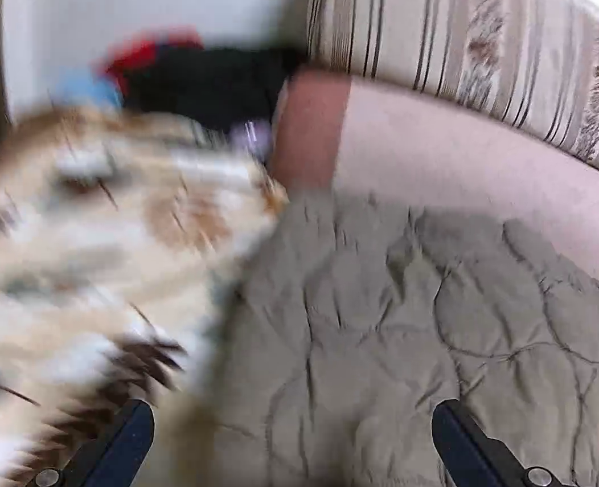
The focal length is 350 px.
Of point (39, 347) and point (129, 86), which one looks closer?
point (39, 347)

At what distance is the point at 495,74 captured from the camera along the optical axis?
0.464 metres

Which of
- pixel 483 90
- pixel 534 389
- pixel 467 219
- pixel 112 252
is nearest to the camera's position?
pixel 534 389

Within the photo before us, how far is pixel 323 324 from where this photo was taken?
196 mm

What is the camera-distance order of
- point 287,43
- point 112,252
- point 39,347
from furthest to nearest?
point 287,43
point 112,252
point 39,347

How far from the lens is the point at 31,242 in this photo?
13.38 inches

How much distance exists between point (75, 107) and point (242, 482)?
27.07 inches

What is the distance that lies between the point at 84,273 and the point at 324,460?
0.302 m

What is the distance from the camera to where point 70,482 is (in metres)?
0.056

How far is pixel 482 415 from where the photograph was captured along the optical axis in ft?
0.506

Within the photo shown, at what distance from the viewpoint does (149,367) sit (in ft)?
0.797

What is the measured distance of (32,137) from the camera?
1.696ft

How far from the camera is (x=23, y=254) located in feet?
1.057

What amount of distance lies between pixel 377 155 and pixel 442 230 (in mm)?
237

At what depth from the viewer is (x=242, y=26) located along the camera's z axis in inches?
25.82

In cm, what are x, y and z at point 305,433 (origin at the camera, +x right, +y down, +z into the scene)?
(0.3, 8.5, 14.2)

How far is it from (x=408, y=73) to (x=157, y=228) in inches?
16.77

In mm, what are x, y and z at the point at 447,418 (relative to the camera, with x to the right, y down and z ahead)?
(47, 53, 93)

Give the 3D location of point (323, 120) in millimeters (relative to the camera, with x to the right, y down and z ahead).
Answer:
(35, -187, 507)

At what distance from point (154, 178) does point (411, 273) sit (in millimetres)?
369

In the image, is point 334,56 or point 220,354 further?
point 334,56

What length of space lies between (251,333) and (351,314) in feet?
0.200
